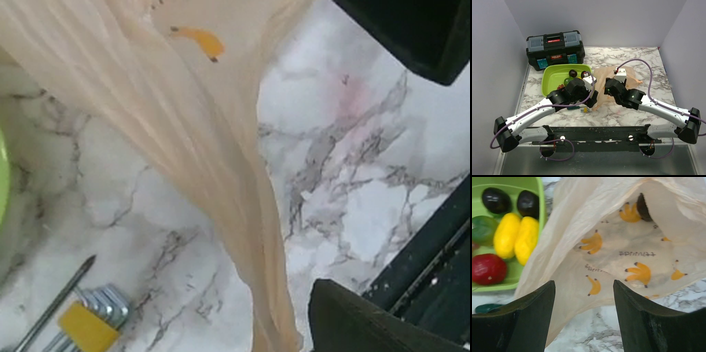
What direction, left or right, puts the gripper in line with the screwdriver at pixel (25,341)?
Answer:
left
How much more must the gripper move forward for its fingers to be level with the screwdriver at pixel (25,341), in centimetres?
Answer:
roughly 6.7 cm
